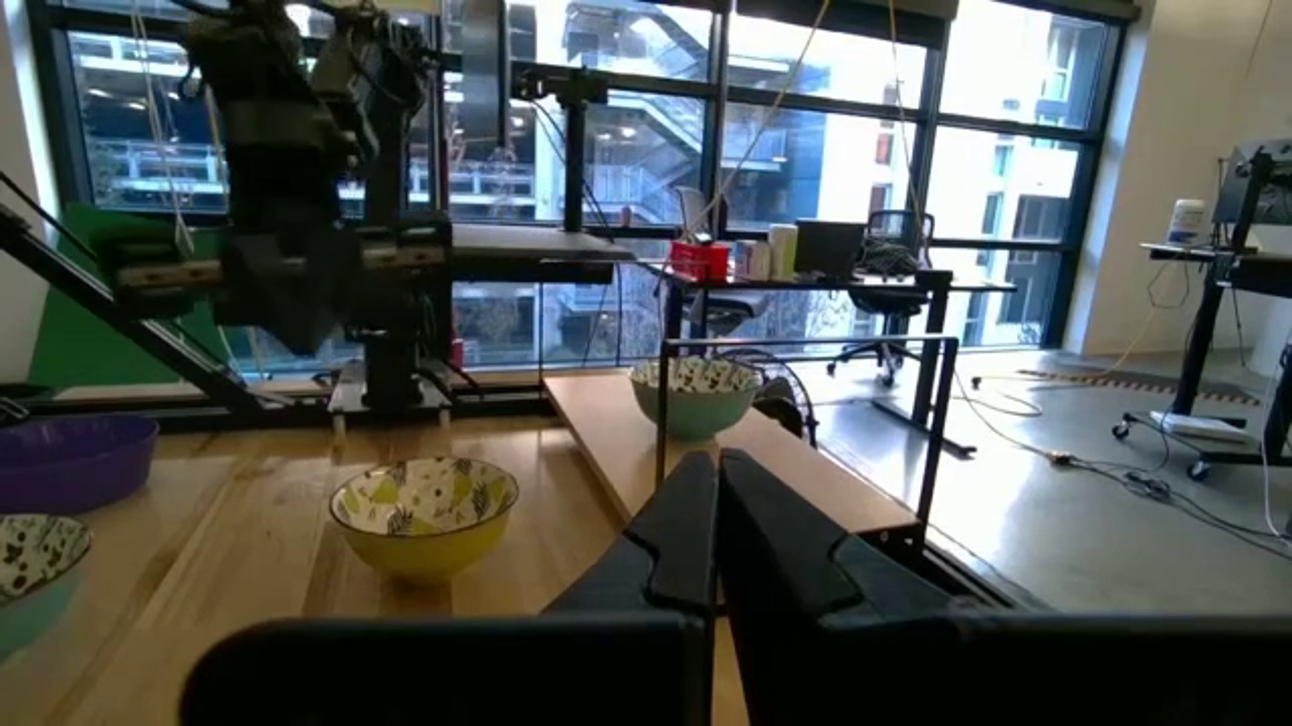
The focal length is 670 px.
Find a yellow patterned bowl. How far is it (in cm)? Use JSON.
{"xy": [418, 511], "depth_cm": 48.0}
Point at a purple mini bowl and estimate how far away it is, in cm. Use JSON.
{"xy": [83, 482], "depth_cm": 48.6}
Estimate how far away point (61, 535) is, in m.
0.380
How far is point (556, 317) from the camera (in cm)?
328.8
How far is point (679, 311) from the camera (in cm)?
286.6
